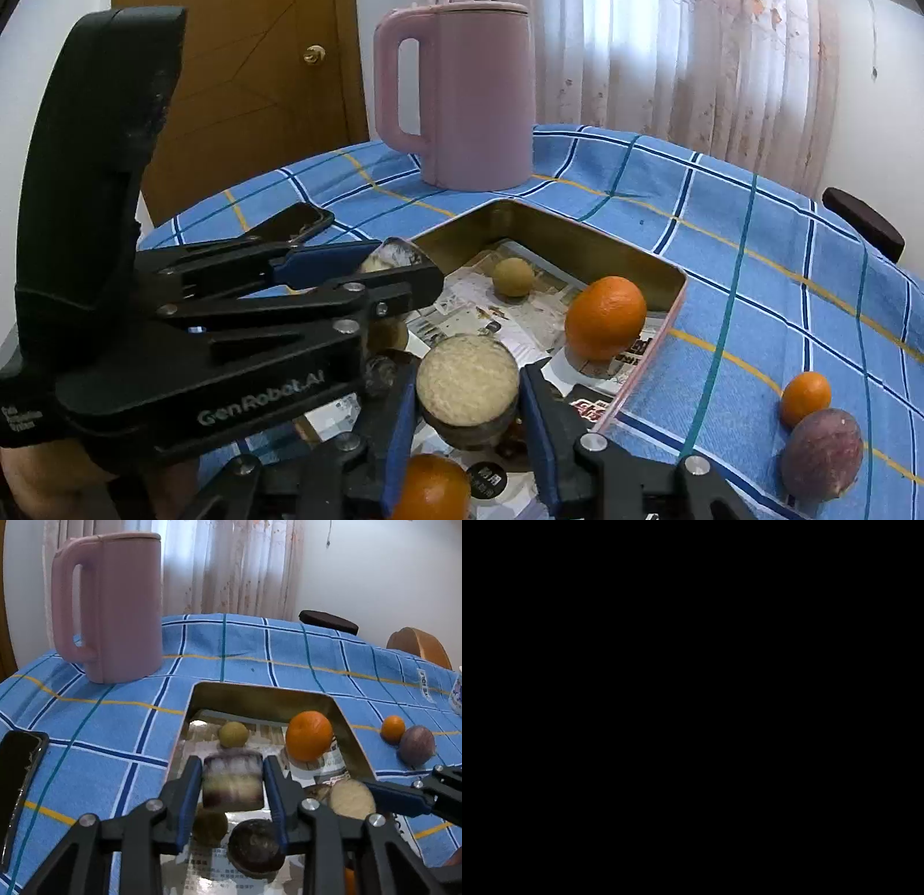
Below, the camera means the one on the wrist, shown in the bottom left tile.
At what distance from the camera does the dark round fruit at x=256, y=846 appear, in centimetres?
11.3 centimetres.
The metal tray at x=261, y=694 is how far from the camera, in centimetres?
Roughly 23.2 centimetres.
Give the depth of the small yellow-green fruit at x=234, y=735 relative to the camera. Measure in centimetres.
It's about 20.5 centimetres away.
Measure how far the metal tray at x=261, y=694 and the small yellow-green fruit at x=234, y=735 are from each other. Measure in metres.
0.054 metres
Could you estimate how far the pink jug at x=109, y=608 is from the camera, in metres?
Close to 0.242 metres.
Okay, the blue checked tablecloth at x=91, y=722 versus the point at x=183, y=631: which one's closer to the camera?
It looks like the blue checked tablecloth at x=91, y=722 is nearer.
